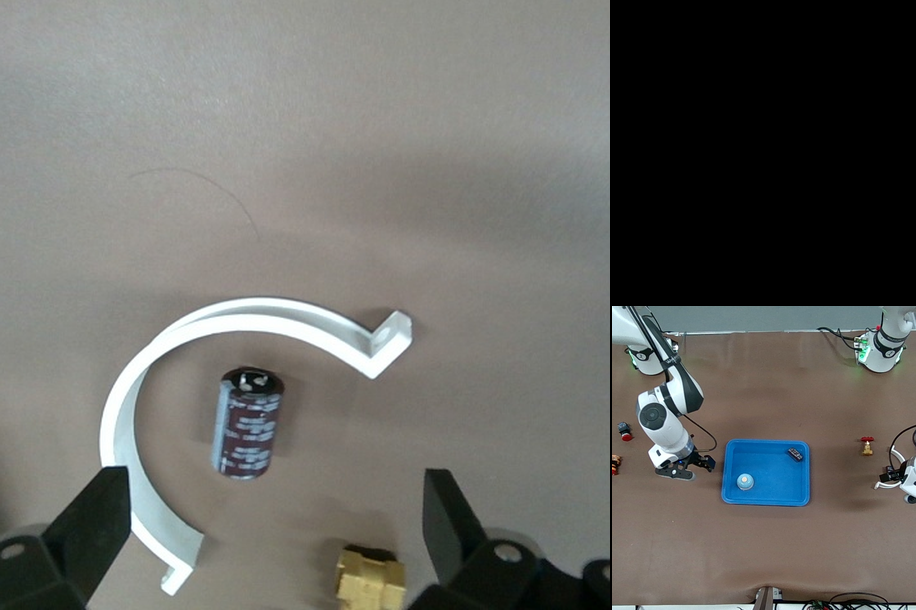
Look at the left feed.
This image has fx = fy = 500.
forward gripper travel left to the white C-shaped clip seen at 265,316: 5.6 centimetres
